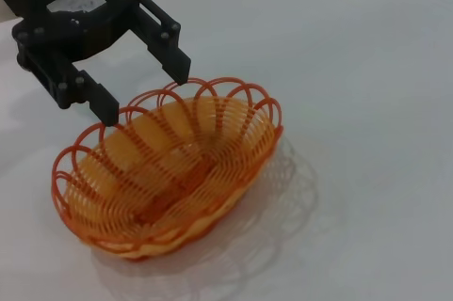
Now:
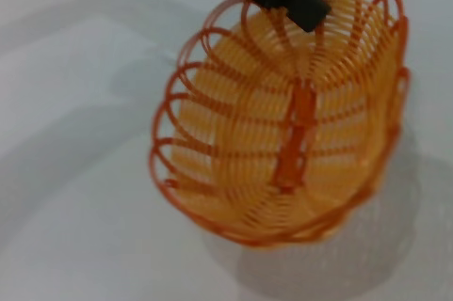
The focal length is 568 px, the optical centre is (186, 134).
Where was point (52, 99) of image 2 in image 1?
[54, 129]
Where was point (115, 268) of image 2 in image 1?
[115, 294]
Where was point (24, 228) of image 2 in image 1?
[27, 254]
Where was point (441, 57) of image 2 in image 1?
[425, 97]
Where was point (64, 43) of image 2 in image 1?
hidden
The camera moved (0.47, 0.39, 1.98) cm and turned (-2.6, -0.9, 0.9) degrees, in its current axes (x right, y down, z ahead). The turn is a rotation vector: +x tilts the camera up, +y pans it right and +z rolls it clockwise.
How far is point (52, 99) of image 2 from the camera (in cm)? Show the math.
In image 1: (54, 129)
Lens distortion: small
With the camera's turn undone = (54, 129) rotated by (2.6, 0.9, -0.9) degrees = (63, 105)
Disparity in x = 63 − 52 = 11 px
Pixels from centre = 63 − 186 = -123 px
Depth = (focal length × move right − pixels from centre × move ahead) / disparity = (568 × 0.47 − (-123) × 1.98) / 11 = (266.96 − (-243.54)) / 11 = 510.5 / 11 = 46.4 cm
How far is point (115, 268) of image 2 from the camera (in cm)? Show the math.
In image 1: (115, 294)
Lens distortion: small
With the camera's turn undone = (115, 294) rotated by (2.6, 0.9, -0.9) degrees = (127, 267)
Disparity in x = 127 − 115 = 12 px
Pixels from centre = 127 − 186 = -59 px
Depth = (focal length × move right − pixels from centre × move ahead) / disparity = (568 × 0.47 − (-59) × 1.98) / 12 = (266.96 − (-116.82)) / 12 = 383.78 / 12 = 32.0 cm
